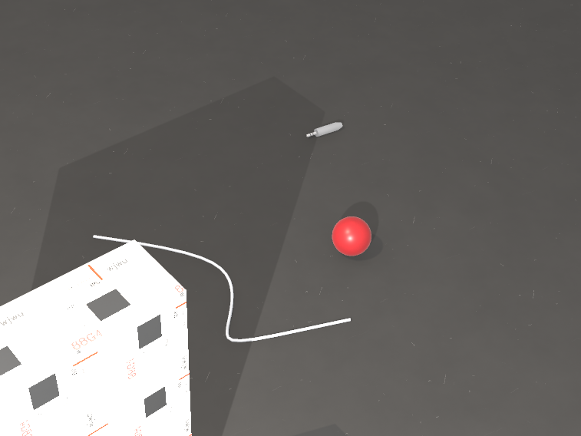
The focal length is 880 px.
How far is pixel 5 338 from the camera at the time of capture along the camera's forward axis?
19.75 inches

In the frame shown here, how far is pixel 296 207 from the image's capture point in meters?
1.019

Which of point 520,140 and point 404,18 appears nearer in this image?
point 520,140

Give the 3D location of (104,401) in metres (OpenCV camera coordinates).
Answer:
(-0.115, 0.113, 0.545)

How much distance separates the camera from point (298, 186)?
104.7 centimetres

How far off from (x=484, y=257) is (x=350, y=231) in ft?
0.521

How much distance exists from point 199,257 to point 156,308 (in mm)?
419

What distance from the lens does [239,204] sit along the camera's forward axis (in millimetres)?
1017

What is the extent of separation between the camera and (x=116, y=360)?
53.0 cm

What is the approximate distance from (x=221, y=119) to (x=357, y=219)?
0.926 feet

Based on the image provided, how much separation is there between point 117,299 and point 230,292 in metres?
0.387

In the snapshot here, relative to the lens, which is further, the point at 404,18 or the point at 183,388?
the point at 404,18

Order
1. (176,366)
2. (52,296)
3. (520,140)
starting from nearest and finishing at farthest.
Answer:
(52,296) → (176,366) → (520,140)

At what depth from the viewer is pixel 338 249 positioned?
95.3 cm

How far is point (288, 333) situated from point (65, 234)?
27.8 cm

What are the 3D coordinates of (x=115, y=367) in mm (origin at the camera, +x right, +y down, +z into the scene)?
(-106, 90, 533)

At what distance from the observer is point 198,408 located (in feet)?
2.646

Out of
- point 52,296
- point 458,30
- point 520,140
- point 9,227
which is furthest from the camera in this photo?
point 458,30

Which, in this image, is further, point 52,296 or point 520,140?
point 520,140

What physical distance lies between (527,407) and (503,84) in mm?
552

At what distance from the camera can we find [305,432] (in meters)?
0.794

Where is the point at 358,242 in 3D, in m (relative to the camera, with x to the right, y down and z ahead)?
(0.073, 0.027, 0.937)

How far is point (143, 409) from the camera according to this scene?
580mm
